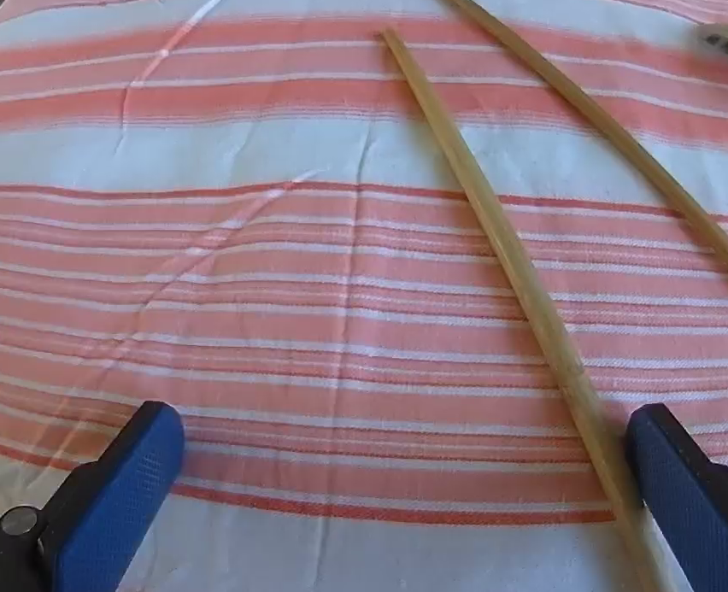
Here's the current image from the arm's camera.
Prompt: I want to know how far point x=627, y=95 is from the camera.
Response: 14.9 centimetres

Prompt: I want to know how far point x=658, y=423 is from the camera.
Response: 9.3 centimetres

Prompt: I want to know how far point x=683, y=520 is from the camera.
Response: 7.7 centimetres

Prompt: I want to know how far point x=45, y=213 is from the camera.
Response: 14.3 centimetres

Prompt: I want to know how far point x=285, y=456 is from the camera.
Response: 10.9 centimetres

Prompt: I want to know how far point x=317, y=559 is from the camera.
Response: 9.9 centimetres

